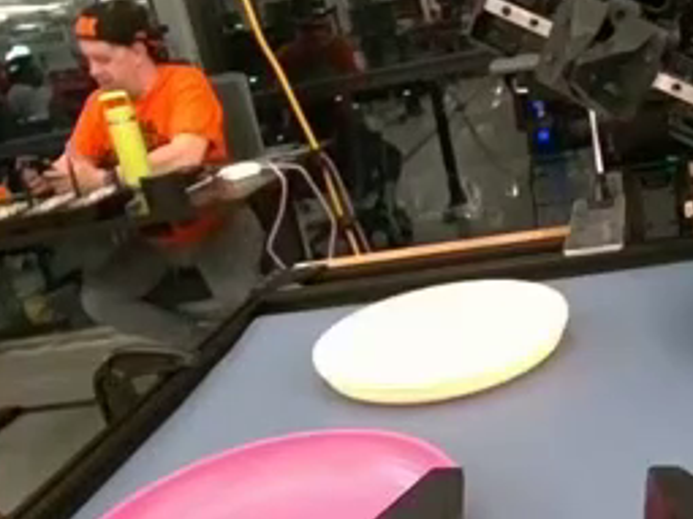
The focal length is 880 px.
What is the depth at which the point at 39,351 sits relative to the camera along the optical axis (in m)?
3.803

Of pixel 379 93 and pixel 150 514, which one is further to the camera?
pixel 379 93

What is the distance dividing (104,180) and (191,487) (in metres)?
1.960

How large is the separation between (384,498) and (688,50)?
1.117 ft

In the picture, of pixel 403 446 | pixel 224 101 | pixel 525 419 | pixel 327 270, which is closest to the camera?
pixel 403 446

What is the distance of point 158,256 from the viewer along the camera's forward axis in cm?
265.1

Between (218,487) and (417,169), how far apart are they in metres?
3.099

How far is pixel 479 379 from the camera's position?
21.64 inches

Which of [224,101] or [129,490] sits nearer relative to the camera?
[129,490]

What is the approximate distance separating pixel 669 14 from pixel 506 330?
235 millimetres

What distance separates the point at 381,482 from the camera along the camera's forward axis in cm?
45.7

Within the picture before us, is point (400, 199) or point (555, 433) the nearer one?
point (555, 433)

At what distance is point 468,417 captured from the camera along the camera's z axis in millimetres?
529

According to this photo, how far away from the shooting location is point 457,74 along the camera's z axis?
3.382 meters

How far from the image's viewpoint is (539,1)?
578 mm

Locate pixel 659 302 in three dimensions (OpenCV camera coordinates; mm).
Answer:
(233, 32, 633)

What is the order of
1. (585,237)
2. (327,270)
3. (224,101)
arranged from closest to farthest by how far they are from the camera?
1. (585,237)
2. (327,270)
3. (224,101)

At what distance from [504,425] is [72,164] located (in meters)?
2.082

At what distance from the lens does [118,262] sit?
9.188ft

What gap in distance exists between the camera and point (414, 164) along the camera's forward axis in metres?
3.517

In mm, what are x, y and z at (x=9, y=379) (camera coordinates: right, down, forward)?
(-1288, 472, 3575)

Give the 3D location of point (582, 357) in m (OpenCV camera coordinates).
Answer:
(0.159, 0.065, 0.573)

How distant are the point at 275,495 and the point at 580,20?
333mm
